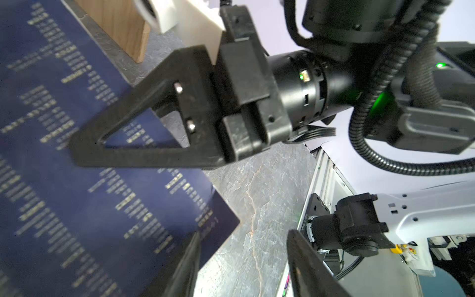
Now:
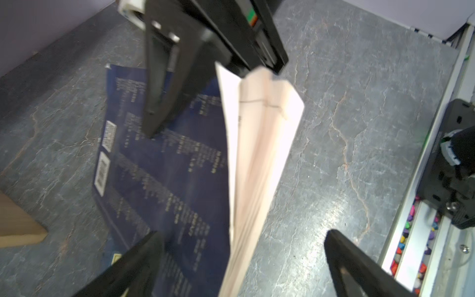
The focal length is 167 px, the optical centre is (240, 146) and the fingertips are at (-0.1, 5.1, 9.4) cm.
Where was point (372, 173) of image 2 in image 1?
[268, 242]
